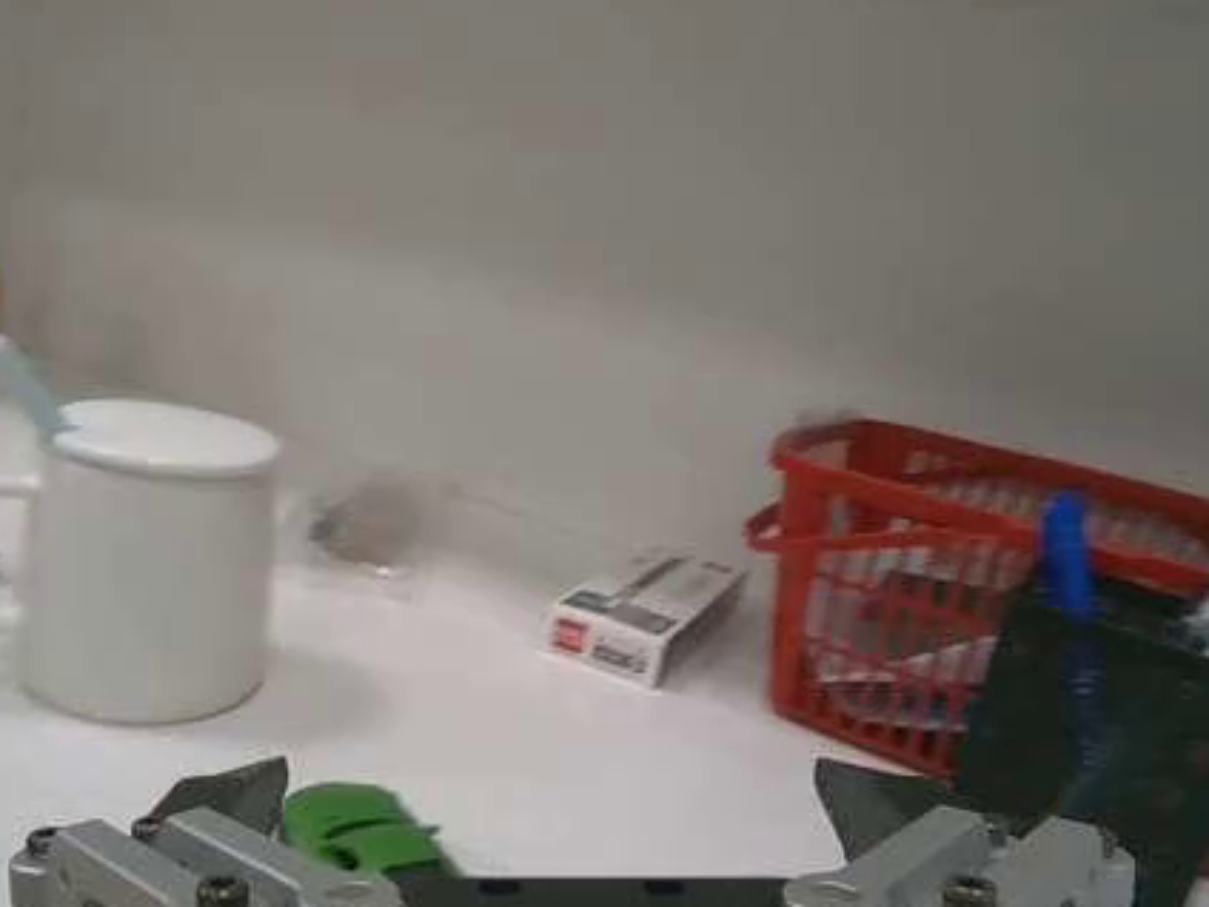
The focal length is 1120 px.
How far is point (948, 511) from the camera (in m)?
0.412
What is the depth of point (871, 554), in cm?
43.7
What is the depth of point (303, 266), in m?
0.783
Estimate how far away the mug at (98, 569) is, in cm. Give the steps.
Physical size ~ 11.2 cm
Edge pixels: (89, 717), (110, 401)
Size in the image = sqrt((110 - 89)**2 + (717 - 401)**2) = 317 px
Depth = focal length * physical size / size in the image = 1120 * 11.2 / 317 = 39.6 cm
